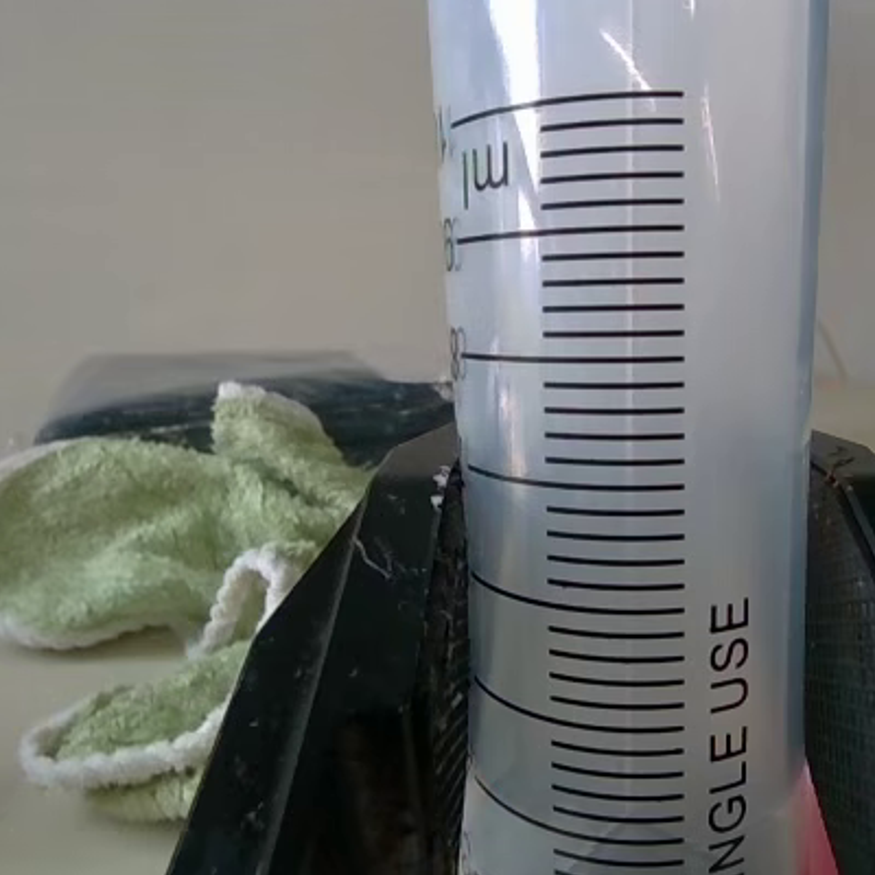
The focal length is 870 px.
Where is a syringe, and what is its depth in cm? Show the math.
Position in the image: (637, 401)
Edge pixels: (453, 376), (810, 376)
Apparent size = 810 - 453 = 357 px
Real size: about 3.2 cm
Depth = focal length * real size / apparent size = 870 * 3.2 / 357 = 7.8 cm
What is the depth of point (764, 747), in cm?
7.9
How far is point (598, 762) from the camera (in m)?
0.077
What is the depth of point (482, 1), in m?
0.072
